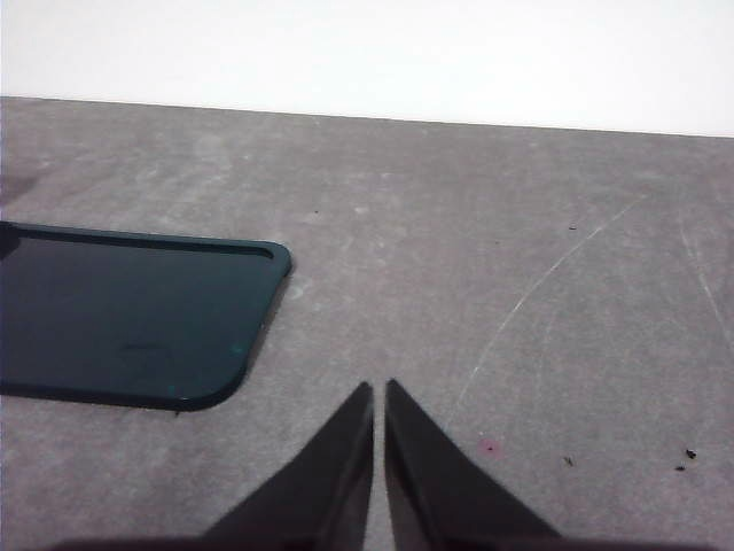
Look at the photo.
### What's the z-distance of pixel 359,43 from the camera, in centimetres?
64.5 cm

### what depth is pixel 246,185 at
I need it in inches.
19.9 in

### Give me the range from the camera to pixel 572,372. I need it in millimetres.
300 mm

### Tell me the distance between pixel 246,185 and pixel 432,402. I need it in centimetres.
31.8 cm

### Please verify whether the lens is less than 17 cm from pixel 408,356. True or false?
False

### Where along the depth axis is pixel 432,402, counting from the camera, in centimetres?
27.8 cm

